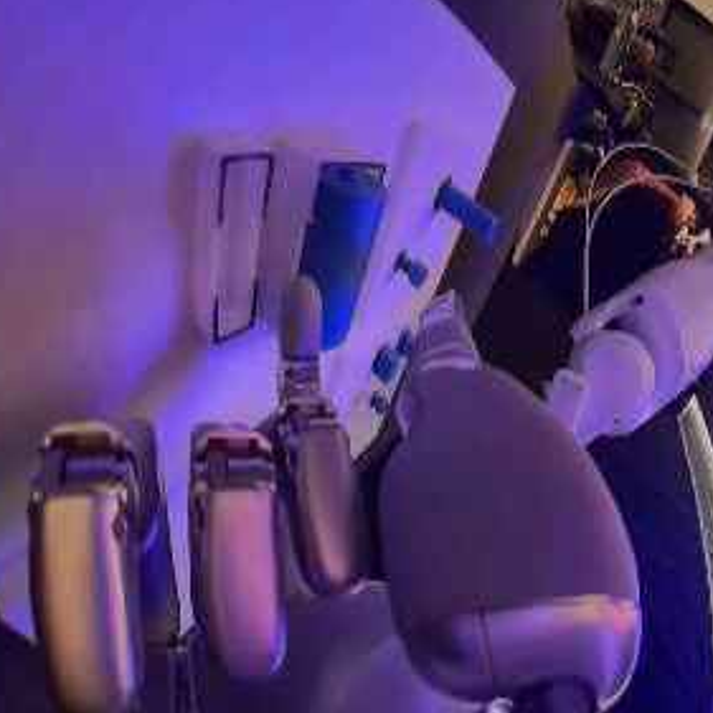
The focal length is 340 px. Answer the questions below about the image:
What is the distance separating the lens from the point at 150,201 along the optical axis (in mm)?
84

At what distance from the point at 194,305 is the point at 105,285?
35mm

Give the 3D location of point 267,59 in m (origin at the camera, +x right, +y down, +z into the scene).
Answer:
(-0.027, -0.074, 0.090)

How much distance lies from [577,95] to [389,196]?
54.3 centimetres

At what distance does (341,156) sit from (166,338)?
82 millimetres

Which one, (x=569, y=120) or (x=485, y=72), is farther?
(x=569, y=120)

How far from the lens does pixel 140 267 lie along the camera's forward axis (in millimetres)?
91

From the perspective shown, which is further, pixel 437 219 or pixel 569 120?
pixel 569 120

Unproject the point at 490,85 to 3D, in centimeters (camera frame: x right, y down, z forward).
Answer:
(9.8, -16.2, 21.2)

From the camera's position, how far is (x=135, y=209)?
82 millimetres

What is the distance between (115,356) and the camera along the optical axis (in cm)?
9.6

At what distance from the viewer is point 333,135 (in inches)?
5.08

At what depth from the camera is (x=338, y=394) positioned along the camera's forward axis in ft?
0.879

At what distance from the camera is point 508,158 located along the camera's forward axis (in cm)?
33.1

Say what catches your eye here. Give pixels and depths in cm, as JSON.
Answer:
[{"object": "blue block", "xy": [338, 244], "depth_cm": 12.3}]

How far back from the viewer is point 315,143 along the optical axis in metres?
0.115

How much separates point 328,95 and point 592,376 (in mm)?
305

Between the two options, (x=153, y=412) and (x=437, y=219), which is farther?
(x=437, y=219)
